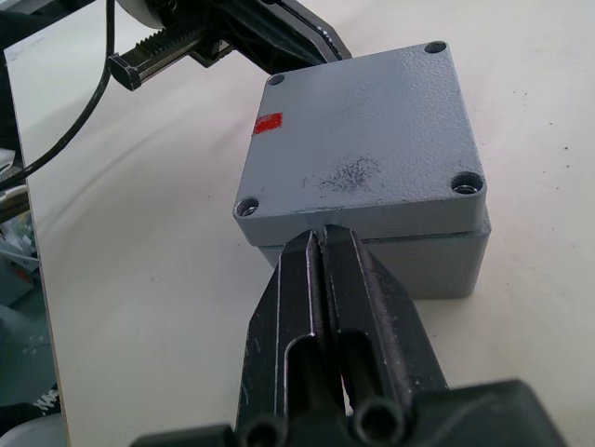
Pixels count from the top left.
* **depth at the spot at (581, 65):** 0.203 meters.
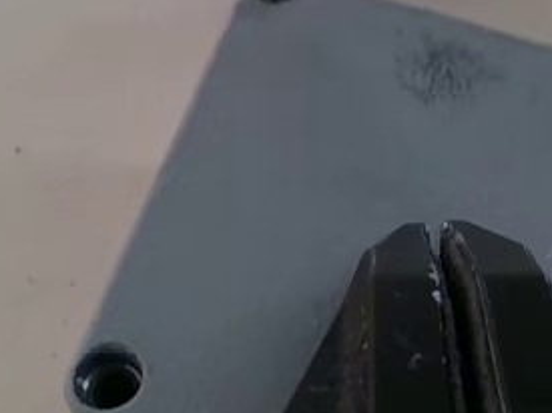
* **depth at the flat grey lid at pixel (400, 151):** 0.112 meters.
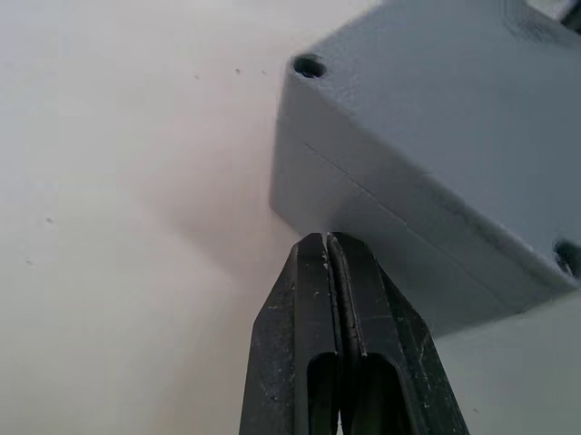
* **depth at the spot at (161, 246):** 0.107 meters.
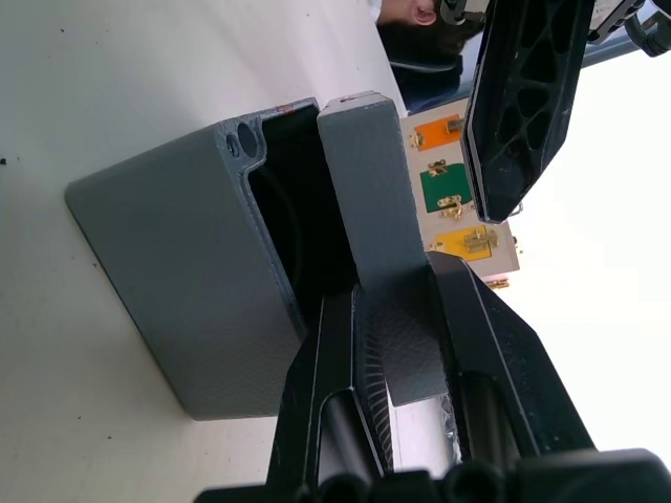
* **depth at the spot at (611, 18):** 0.131 meters.
